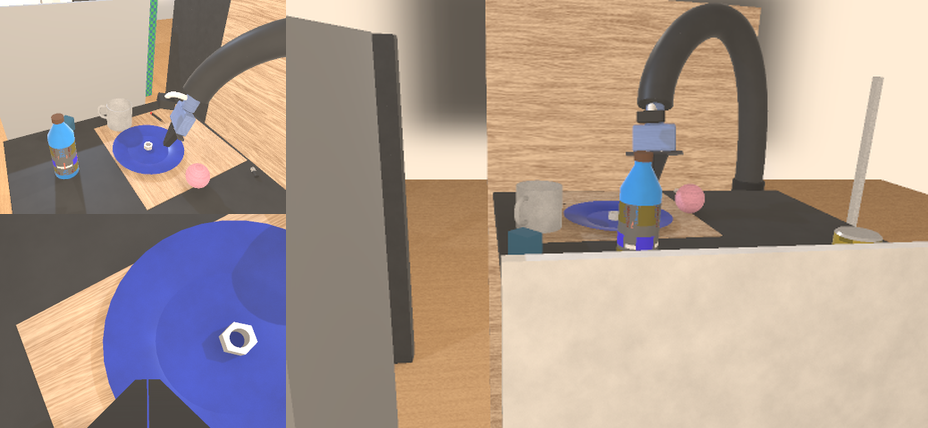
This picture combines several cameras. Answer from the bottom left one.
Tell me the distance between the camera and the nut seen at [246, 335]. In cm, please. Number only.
18.5
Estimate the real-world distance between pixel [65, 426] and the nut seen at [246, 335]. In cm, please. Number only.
19.1
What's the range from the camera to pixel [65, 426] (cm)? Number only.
19.6
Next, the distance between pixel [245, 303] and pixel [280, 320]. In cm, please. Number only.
3.4
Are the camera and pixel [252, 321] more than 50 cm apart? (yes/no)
no
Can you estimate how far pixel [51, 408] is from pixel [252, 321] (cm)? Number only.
21.1
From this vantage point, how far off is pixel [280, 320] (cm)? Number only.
19.2
